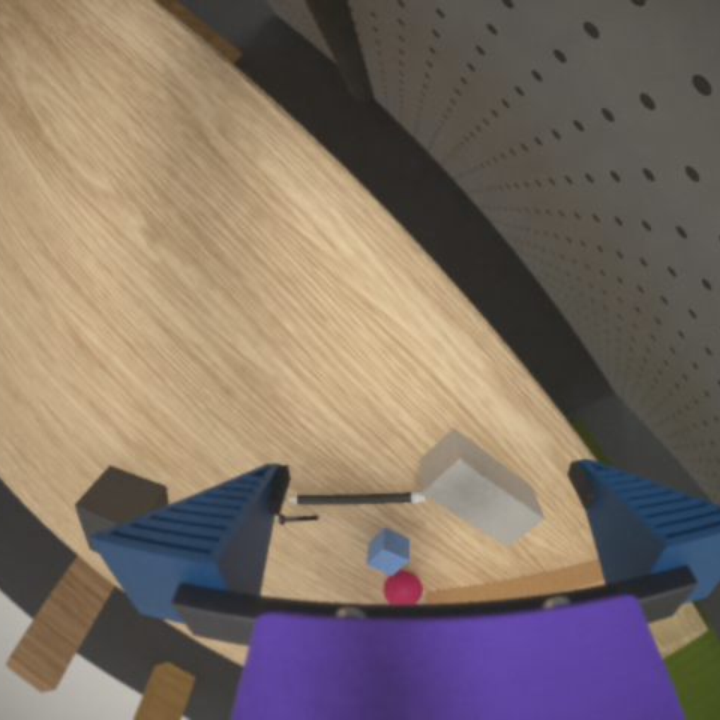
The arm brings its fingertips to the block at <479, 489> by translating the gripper five centimetres right, thirteen centimetres down and fourteen centimetres forward.
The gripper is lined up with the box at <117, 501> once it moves twenty-seven centimetres left and eighteen centimetres down.
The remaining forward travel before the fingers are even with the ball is fourteen centimetres.
